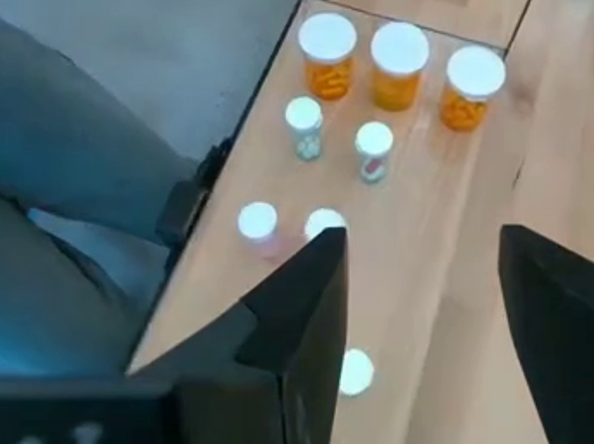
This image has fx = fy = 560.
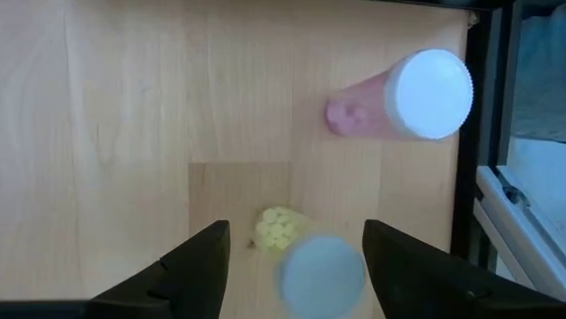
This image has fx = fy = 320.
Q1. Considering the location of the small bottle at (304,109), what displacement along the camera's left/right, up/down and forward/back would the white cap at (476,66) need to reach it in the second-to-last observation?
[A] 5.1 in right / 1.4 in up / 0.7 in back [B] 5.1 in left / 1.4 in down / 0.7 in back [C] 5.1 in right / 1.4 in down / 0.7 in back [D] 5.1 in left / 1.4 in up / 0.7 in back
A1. [B]

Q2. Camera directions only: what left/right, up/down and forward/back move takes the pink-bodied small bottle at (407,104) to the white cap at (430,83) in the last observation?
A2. 0.3 in right / 0.2 in up / 0.0 in forward

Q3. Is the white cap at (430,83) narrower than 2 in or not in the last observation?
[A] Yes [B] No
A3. [A]

